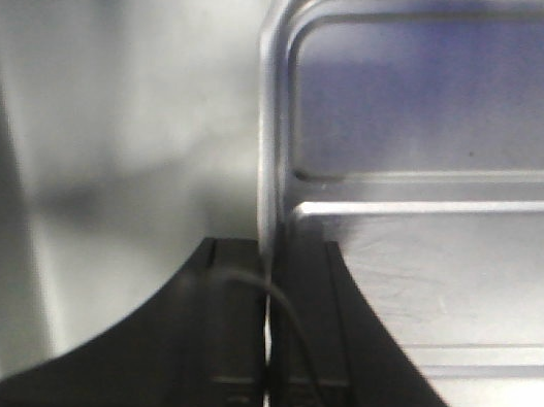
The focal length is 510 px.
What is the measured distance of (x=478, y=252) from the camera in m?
0.135

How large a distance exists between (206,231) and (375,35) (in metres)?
0.066

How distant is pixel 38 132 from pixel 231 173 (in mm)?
51

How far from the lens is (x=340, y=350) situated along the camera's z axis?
0.080m

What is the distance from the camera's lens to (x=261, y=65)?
0.383ft

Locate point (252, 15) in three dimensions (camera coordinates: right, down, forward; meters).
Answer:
(-0.005, -0.046, 0.121)

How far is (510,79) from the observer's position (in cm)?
12.0

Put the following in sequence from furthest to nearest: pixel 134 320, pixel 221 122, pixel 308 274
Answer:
pixel 221 122 > pixel 308 274 > pixel 134 320

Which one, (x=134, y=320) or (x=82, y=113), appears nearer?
(x=134, y=320)

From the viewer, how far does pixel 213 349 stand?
0.083m

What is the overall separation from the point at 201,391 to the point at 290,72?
0.075 meters

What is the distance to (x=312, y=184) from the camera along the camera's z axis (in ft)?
0.422

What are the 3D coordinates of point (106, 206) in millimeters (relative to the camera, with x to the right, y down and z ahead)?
(-44, 1, 136)

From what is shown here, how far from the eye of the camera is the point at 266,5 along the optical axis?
12.1cm

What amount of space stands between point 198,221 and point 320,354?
0.219ft

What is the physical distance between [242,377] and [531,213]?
8.8cm

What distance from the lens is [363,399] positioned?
0.228 feet

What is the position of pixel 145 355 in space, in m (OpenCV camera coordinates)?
(-0.017, 0.020, 0.070)

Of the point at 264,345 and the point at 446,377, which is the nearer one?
the point at 264,345

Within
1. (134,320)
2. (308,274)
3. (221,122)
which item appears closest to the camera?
(134,320)

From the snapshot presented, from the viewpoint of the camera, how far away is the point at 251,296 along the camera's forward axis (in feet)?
0.329

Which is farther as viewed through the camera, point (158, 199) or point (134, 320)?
point (158, 199)

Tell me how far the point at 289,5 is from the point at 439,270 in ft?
0.254
